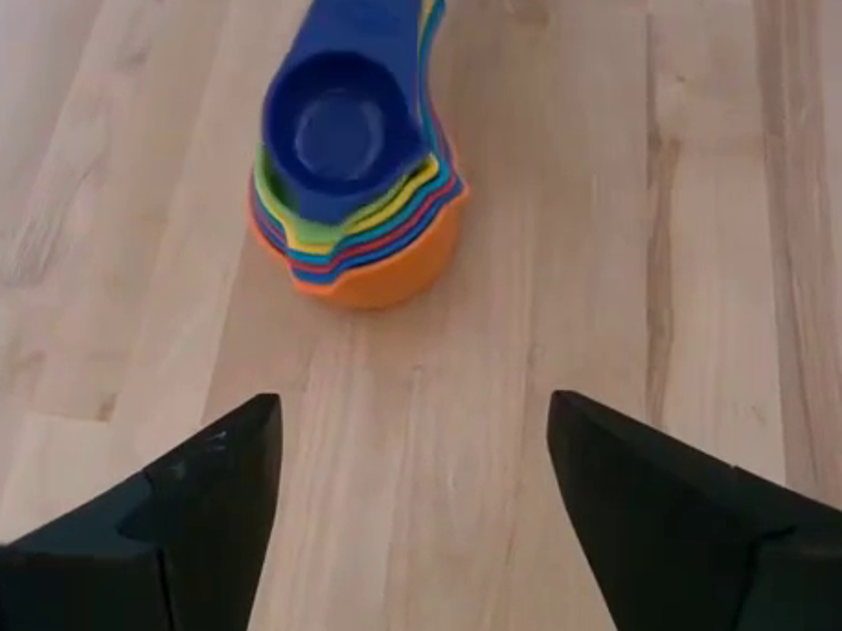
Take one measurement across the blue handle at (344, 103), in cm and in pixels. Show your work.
Real span ≈ 5.7 cm
Edges: (264, 105), (413, 102)
Span in pixels = √((413 − 264)² + (105 − 102)²) = 149 px
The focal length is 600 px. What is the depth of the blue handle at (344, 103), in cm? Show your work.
Depth = focal length × real span / span in pixels = 600 × 5.7 / 149 = 23.0 cm
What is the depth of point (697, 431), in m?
0.23
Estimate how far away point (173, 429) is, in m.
0.27
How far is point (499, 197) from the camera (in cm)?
27.6
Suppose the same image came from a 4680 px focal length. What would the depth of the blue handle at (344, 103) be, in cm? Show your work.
Depth = focal length × real span / span in pixels = 4680 × 5.7 / 149 = 179.0 cm
